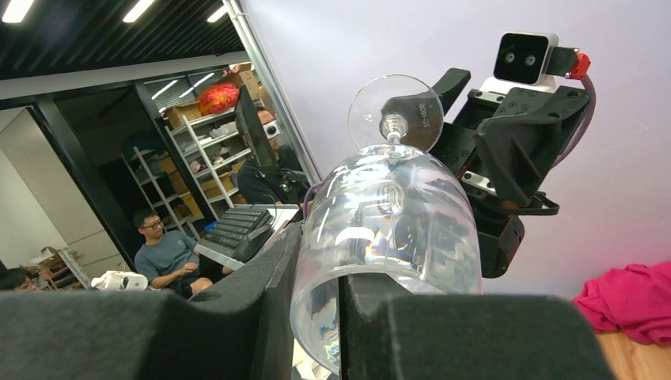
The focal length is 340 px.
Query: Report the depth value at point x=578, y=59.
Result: 28.7 cm from the camera.
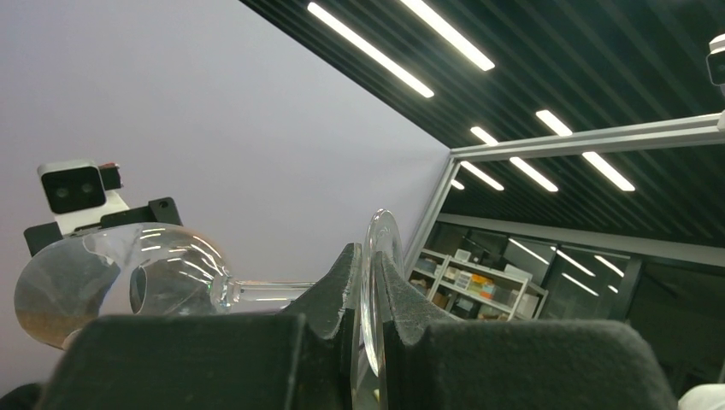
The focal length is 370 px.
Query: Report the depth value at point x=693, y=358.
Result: 307.3 cm from the camera.
